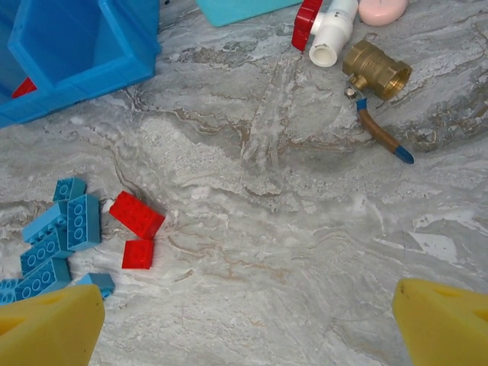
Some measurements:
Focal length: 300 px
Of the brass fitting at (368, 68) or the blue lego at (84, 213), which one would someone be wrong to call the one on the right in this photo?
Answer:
the blue lego
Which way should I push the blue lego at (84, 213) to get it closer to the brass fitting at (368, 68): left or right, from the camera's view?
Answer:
right
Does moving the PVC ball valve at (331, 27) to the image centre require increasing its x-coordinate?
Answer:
no
